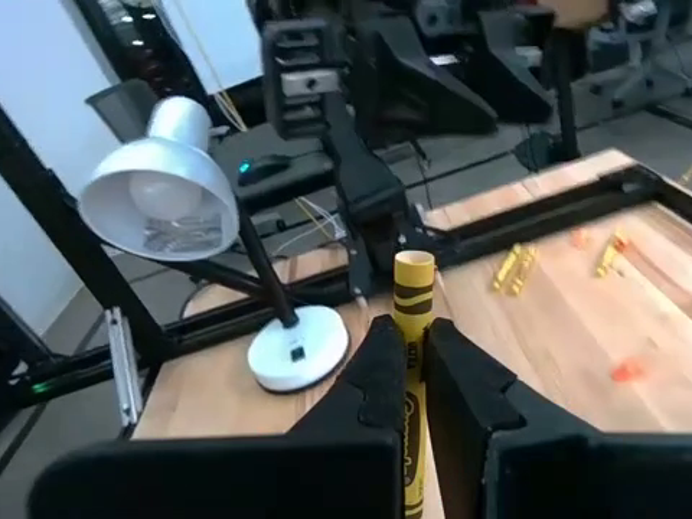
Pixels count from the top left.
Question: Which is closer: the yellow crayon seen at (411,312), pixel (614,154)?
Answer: It's the yellow crayon seen at (411,312).

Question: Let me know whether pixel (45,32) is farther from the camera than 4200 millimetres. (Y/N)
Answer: N

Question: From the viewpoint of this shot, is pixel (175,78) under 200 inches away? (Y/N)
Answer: Y

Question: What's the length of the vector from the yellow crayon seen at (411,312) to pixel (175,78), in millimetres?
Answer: About 3565 millimetres, straight-line.

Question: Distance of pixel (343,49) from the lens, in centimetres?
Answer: It's about 23.8 centimetres away.

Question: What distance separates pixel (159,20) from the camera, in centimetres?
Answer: It's 304.6 centimetres away.

